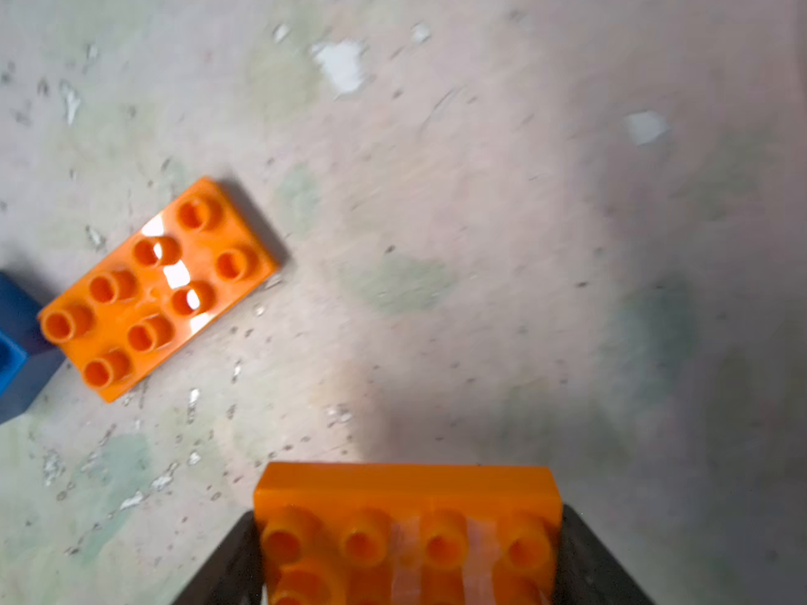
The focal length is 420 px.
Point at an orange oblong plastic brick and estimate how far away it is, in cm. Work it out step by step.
Location: (196, 261)
Opposite edges: (71, 360), (243, 220)
Apparent span = √((243 - 71)² + (360 - 220)²) = 222 px
Physical span ≈ 6.4 cm
Depth = focal length · physical span / apparent span = 420 · 6.4 / 222 = 12.1 cm
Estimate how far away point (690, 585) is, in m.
0.14
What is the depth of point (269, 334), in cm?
13.2
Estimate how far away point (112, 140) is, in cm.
12.4
